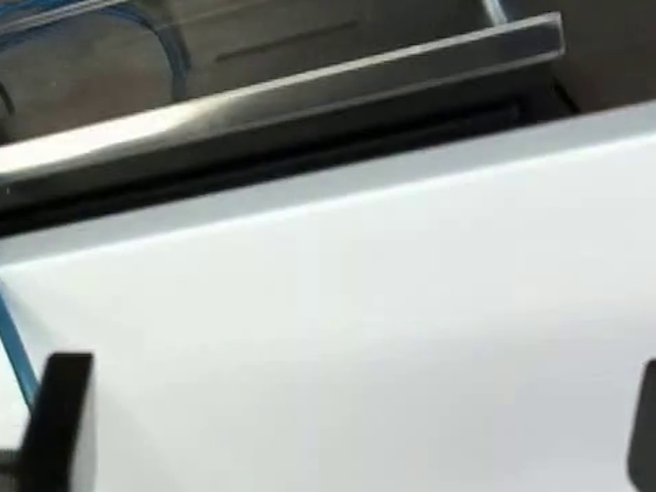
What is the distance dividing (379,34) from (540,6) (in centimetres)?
7.9

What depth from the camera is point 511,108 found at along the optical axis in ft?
1.517

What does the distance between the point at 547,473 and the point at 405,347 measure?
0.092 m

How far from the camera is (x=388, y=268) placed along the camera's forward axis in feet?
1.427

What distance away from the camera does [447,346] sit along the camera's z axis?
0.450 meters

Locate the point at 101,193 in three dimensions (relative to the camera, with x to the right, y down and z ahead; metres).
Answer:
(-0.109, -0.026, 0.474)

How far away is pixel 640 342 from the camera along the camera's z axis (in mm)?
448

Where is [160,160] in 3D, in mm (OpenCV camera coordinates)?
(-79, -40, 466)

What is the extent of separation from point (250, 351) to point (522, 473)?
138 millimetres

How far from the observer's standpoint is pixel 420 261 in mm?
434

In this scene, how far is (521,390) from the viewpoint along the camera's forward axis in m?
0.458

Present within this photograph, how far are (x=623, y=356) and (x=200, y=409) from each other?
18.7 centimetres

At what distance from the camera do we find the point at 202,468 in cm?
48.0

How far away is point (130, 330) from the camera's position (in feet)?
1.473

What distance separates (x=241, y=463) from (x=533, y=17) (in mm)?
241

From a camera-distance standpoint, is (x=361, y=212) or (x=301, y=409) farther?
(x=301, y=409)

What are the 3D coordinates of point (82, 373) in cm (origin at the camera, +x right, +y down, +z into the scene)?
(-3.6, 1.9, 14.3)

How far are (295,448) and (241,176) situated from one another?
131 mm

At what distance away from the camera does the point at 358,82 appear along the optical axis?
1.498 ft

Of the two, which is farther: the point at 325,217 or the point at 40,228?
the point at 40,228
